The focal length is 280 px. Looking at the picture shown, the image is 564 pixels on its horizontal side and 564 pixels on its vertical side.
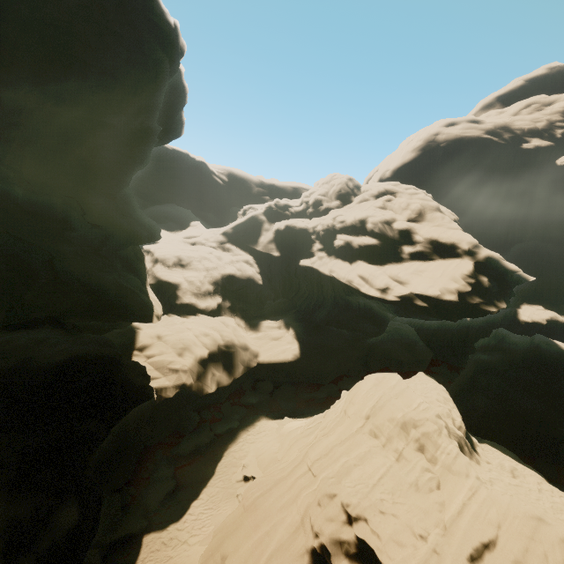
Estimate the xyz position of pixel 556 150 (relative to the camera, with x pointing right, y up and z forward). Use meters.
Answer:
(59.99, 28.79, 61.62)

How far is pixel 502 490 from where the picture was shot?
40.1ft

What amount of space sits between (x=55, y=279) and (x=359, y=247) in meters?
27.2

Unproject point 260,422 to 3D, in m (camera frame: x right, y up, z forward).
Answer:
(-1.85, -12.07, 24.22)

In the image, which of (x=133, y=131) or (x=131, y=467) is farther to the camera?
(x=133, y=131)

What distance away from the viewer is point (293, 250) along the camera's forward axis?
131 ft

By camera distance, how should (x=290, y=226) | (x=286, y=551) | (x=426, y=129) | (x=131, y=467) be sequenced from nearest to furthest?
(x=286, y=551)
(x=131, y=467)
(x=290, y=226)
(x=426, y=129)

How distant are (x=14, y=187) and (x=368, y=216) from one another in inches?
1220

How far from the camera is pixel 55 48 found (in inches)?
592

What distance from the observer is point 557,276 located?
160 ft

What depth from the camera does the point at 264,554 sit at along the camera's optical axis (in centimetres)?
1080

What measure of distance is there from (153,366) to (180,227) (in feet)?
94.2

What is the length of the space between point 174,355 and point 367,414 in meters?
14.4

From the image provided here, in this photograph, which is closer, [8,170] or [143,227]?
[8,170]

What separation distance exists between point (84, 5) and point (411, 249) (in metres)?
31.1

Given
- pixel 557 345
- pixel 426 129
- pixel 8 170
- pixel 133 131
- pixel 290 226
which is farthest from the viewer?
pixel 426 129

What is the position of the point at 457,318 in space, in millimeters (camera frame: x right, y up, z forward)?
(14631, -3044, 23469)

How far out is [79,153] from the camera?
17.6 meters

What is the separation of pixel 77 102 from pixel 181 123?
1518 centimetres

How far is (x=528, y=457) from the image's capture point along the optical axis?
78.5 feet

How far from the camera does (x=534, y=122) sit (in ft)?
226

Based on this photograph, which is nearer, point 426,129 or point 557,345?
point 557,345

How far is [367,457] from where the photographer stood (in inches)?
517
